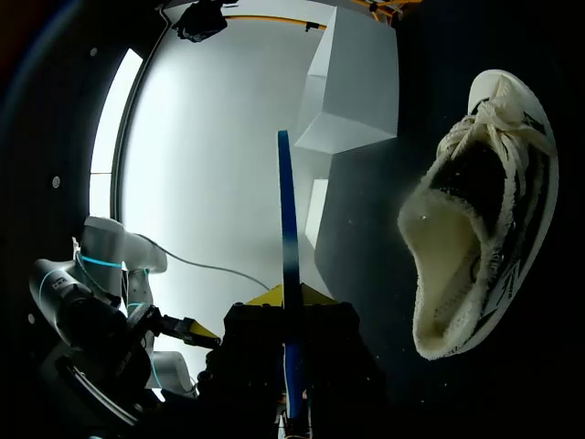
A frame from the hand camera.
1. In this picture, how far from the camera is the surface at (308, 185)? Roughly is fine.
Relative to the camera, the surface at (308, 185) sits at a depth of 1.5 meters.
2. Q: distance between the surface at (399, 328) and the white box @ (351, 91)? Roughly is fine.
Measured in 3D, the distance from the surface at (399, 328) to the white box @ (351, 91) is 0.4 meters.
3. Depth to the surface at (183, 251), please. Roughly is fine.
Relative to the camera, the surface at (183, 251) sits at a depth of 1.5 meters.
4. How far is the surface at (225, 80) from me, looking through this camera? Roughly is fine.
From where the picture was taken, the surface at (225, 80) is about 1.3 meters away.
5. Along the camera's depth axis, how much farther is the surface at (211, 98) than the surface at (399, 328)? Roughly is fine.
The front-to-back separation from the surface at (399, 328) back to the surface at (211, 98) is 1.1 meters.
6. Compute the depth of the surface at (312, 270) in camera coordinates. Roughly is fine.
The image puts the surface at (312, 270) at a depth of 1.7 meters.
